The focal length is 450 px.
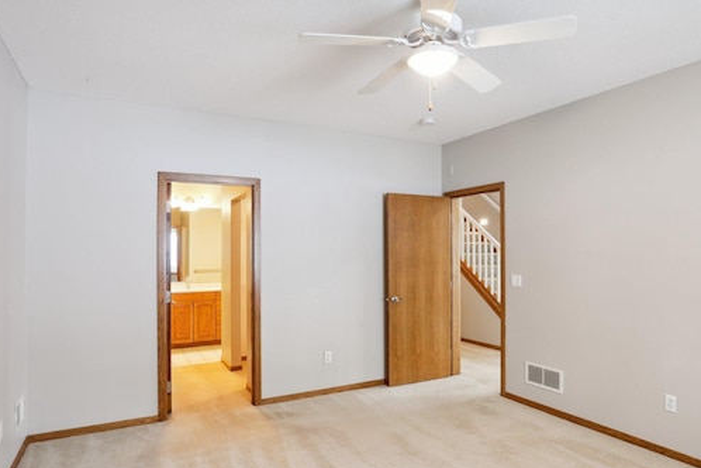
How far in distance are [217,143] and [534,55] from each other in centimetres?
269

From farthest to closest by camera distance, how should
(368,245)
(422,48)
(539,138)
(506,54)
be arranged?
(368,245)
(539,138)
(506,54)
(422,48)

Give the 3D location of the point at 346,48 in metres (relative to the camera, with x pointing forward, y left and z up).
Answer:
(2.78, 0.01, 1.11)

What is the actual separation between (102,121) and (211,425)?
2.58 metres

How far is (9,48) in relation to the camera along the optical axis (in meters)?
2.90

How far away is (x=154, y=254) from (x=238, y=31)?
2.06 metres

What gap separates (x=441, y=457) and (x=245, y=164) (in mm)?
2963

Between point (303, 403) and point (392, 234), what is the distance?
1899mm

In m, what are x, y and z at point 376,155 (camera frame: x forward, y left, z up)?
(4.90, -0.29, 0.83)

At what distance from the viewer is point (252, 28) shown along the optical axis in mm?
2596

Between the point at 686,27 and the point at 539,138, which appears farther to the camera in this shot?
the point at 539,138

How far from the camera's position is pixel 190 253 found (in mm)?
7668

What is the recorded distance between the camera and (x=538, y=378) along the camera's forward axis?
13.0 feet

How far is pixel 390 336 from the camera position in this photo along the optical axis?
4.70 m

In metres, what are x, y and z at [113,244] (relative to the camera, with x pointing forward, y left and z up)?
(3.74, 1.90, -0.09)

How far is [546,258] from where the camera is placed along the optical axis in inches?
155

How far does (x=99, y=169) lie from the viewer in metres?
3.73

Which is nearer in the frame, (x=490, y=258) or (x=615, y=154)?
(x=615, y=154)

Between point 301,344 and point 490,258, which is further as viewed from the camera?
point 490,258

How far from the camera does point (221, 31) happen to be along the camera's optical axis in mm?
2643

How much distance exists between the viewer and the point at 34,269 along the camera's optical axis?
350cm

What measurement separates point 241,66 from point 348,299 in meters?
2.45

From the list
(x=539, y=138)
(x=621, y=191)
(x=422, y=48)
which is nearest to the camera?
(x=422, y=48)
